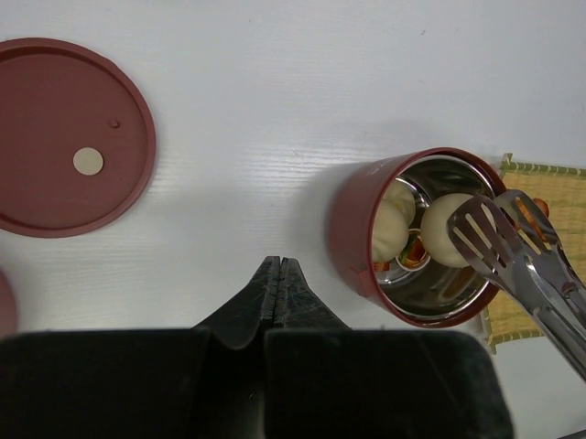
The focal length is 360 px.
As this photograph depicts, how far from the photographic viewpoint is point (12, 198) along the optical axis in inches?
10.25

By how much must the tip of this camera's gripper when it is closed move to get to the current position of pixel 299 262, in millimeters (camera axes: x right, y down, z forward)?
(10, 20, 195)

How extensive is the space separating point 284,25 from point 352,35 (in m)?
0.070

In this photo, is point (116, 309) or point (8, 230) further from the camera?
point (116, 309)

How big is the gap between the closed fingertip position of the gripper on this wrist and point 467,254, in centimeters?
18.2

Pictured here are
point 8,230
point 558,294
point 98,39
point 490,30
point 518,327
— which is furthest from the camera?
point 518,327

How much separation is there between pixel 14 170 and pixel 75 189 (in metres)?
0.042

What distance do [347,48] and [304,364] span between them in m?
0.365

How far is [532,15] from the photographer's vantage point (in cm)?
41.5

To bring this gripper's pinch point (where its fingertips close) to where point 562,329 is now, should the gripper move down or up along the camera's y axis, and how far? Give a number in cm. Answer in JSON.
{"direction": "down", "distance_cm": 4.7}

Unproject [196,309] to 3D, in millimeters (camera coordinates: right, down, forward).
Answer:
(-88, 75, 316)

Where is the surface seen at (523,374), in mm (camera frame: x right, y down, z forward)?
(290, 191, 450)

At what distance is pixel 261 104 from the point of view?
1.055ft

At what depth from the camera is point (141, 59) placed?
0.287m

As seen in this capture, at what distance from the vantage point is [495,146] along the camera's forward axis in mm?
411

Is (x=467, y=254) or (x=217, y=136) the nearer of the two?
(x=467, y=254)

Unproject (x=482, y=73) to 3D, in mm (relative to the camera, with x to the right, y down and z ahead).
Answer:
(209, -169, 397)

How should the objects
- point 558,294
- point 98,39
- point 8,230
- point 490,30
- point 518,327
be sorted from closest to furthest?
point 558,294
point 8,230
point 98,39
point 490,30
point 518,327

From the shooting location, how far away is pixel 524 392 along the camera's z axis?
1.486ft

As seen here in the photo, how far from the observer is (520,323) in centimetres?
43.3

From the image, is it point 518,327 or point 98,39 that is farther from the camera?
point 518,327

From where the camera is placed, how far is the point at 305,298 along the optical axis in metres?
0.097

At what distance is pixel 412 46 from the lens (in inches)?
14.44

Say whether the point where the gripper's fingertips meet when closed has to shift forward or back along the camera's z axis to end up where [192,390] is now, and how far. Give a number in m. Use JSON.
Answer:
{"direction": "back", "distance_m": 0.115}

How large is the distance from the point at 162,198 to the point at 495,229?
259 mm

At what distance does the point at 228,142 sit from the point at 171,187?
63mm

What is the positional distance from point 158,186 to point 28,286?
0.125m
